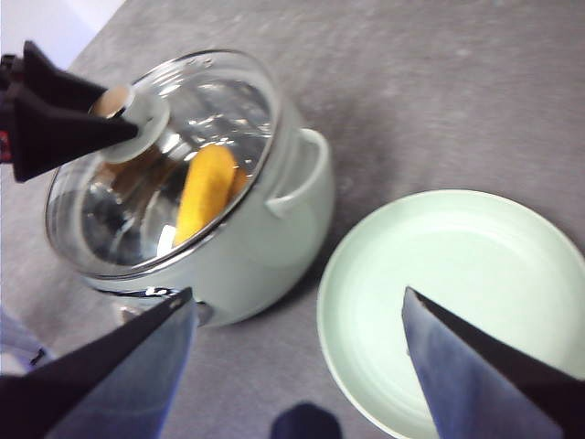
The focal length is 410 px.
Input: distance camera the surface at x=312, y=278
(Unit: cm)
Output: Around 40.5 cm.
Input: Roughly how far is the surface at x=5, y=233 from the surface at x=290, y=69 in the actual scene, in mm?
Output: I'd say 539 mm.
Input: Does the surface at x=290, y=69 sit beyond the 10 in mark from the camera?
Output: Yes.
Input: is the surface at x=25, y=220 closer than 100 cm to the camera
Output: Yes.
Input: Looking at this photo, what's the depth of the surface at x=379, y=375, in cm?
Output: The surface at x=379, y=375 sits about 32.8 cm away.
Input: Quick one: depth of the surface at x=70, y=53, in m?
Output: Looks like 0.980 m.
